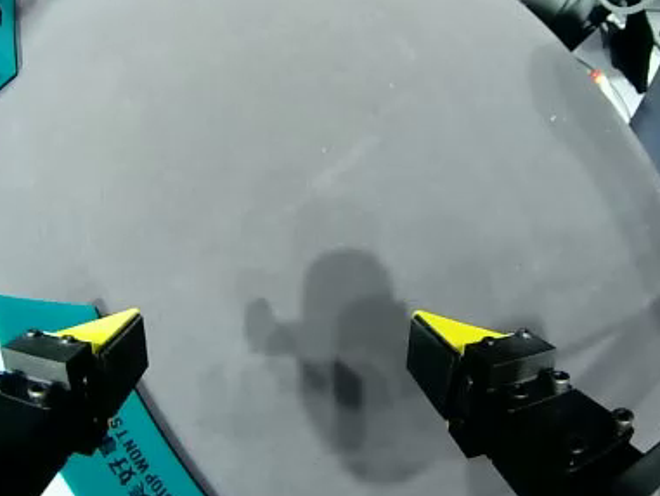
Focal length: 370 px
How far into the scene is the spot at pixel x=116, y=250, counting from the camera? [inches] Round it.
The depth is 12 in.
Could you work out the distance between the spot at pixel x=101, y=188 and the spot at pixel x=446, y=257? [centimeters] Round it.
33 cm or so.
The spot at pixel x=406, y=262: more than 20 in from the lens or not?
no
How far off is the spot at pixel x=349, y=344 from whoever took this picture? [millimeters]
293 mm, roughly.
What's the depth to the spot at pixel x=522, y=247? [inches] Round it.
Roughly 12 in from the viewpoint.
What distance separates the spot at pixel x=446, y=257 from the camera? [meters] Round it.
That's 0.31 m.
